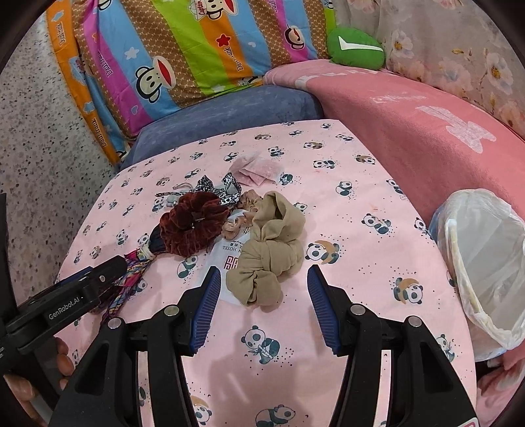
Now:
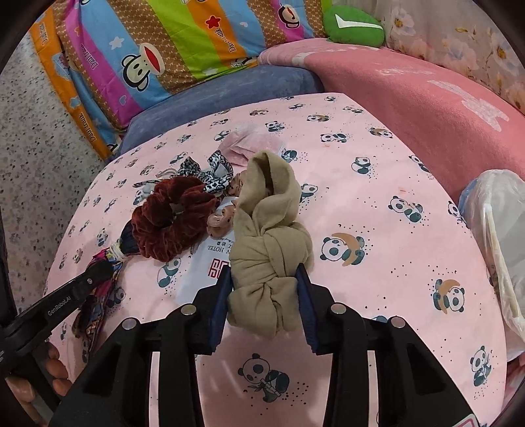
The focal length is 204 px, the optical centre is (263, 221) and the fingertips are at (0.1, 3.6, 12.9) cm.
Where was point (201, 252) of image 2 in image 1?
[216, 250]
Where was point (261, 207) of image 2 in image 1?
[268, 224]
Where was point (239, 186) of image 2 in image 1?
[247, 201]
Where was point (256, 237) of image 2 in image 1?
[261, 243]
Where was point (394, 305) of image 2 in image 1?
[360, 294]
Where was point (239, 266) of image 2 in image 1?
[248, 263]
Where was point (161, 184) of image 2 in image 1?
[185, 196]
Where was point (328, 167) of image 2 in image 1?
[317, 189]
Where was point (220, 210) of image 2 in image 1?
[233, 219]
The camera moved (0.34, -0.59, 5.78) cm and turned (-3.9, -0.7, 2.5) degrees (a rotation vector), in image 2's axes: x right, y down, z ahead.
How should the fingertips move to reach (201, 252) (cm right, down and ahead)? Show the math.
Same point in image 1: (216, 250)
Lens distortion: small
With the camera's turn undone = (216, 250) rotated by (3.9, 0.7, -2.5) degrees = (220, 238)
Shift in x = 220 - 201 = 19 px
Pixels from centre = 220 - 263 = -43 px
Depth = (focal length × move right - pixels from centre × move ahead) / shift = (204 × 0.34 - (-43) × 5.78) / 19 = (69.36 - (-248.54)) / 19 = 317.9 / 19 = 16.7 cm
Right of the camera ≈ -5.3 cm
Down from the camera ≈ 2.7 cm
Offset = (right, down, depth) - fingertips = (-5.3, 2.7, 16.7) - (0.1, 3.6, 12.9) = (-5.4, -0.9, 3.8) cm
Between the fingers? no
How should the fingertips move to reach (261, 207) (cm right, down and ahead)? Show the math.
Same point in image 1: (268, 224)
Lens distortion: small
With the camera's turn undone = (268, 224) rotated by (3.9, 0.7, -2.5) degrees = (270, 210)
Shift in x = 270 - 261 = 9 px, too small to triangulate
Depth ≈ 11.0 cm
Right of the camera = (x - centre x) × depth / focal length = (261 - 263) × 11.0 / 204 = -0.1 cm
Down from the camera = (y - centre y) × depth / focal length = (207 - 221) × 11.0 / 204 = -0.8 cm
Offset = (right, down, depth) - fingertips = (-0.1, -0.8, 11.0) - (0.1, 3.6, 12.9) = (-0.2, -4.4, -1.9) cm
Between the fingers? no
